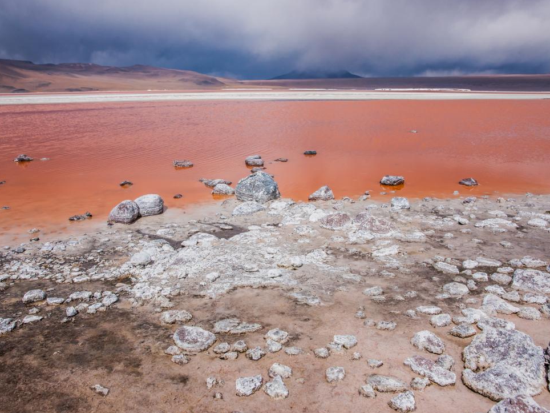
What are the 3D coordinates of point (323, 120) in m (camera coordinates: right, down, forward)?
(2.82, -5.10, 20.10)

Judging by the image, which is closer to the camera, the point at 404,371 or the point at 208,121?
the point at 404,371

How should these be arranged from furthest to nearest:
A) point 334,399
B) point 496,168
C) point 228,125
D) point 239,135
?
1. point 228,125
2. point 239,135
3. point 496,168
4. point 334,399

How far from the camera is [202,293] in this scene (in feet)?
12.1

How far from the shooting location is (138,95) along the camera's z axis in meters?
47.6

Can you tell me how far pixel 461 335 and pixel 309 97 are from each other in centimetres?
3788

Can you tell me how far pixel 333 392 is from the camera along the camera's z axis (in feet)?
8.20

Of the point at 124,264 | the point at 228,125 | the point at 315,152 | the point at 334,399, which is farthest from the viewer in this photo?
the point at 228,125

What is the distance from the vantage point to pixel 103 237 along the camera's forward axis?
16.7 feet

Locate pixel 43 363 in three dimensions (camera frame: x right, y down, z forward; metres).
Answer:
(-1.96, 1.32, 2.73)

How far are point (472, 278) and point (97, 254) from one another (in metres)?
4.78

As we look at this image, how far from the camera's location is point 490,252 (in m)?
4.61

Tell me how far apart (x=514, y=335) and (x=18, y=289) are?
5033 millimetres

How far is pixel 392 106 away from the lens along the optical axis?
89.4ft

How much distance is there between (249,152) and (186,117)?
11278mm

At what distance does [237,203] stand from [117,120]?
54.7 feet

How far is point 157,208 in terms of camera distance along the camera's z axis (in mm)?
6114

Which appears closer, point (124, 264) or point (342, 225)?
point (124, 264)

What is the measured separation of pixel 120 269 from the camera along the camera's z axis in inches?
165

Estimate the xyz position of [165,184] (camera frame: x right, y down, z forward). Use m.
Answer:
(-2.73, -0.56, 8.24)

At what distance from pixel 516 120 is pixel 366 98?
61.8ft

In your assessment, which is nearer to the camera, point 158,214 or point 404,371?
point 404,371

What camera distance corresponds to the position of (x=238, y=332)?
3119 mm
